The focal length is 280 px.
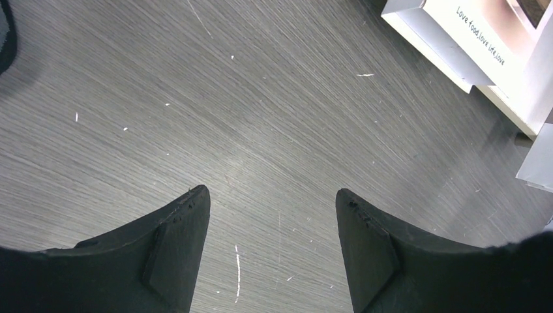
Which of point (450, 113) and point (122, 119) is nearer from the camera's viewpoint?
point (122, 119)

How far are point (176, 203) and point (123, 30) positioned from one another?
0.584 feet

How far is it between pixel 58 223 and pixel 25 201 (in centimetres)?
2.9

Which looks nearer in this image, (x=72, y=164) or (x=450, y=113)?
(x=72, y=164)

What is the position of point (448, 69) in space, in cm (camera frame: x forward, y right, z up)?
(27.9, 17.2, 8.9)

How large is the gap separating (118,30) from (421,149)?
39.1 centimetres

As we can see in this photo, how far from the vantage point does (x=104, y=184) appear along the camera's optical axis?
0.245 m

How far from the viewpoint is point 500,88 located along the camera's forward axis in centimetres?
26.7

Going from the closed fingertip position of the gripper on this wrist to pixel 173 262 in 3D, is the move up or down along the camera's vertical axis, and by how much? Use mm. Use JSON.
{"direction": "down", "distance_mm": 18}

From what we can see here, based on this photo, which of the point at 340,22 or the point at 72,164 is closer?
the point at 72,164

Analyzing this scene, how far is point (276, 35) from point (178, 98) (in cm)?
11.1

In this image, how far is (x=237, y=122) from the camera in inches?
11.01

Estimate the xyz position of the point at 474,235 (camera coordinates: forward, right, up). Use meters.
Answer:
(0.536, 0.381, -0.149)

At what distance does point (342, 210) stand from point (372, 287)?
0.045 m

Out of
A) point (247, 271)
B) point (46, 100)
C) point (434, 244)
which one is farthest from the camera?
point (247, 271)

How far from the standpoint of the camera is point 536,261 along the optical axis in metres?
0.038

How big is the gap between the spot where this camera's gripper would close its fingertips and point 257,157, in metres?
0.152

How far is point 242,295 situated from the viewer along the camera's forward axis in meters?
0.341

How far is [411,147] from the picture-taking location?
1.292ft

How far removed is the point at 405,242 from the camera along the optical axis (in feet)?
0.242

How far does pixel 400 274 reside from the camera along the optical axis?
2.80 inches

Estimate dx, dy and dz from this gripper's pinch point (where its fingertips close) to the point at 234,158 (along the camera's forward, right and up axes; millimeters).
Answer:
(140, -40, 18)

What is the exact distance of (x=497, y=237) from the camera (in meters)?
0.577

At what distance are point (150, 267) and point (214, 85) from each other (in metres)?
0.208

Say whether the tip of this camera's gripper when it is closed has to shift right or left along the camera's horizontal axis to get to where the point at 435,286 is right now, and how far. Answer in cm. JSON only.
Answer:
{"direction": "right", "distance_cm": 3.5}

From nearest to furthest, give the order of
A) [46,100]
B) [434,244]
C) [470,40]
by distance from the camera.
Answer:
[434,244], [46,100], [470,40]

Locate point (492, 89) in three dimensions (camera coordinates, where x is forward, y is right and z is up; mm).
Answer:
(331, 257, 82)
